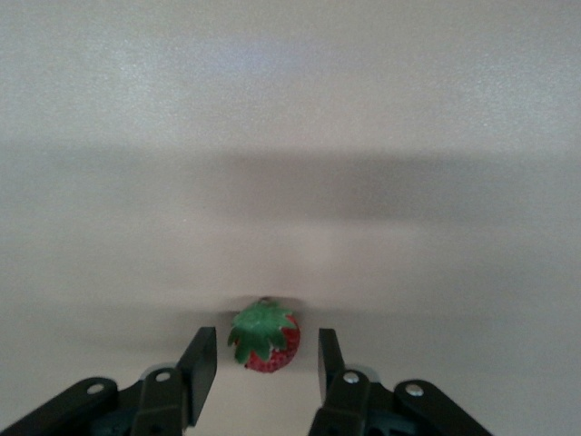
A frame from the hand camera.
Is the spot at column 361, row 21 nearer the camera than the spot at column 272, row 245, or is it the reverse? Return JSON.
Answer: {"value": "spot at column 361, row 21"}
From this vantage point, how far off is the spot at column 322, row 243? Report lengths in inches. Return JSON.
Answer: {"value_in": 6.4}
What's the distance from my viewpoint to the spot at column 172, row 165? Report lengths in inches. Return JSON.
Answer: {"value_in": 6.1}
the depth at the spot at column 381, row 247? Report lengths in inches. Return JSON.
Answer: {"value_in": 6.5}
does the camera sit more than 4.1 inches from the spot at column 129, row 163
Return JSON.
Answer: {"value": true}
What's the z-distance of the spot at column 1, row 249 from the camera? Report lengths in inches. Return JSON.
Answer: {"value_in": 6.5}
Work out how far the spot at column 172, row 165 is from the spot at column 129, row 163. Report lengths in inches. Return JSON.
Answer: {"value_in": 0.7}
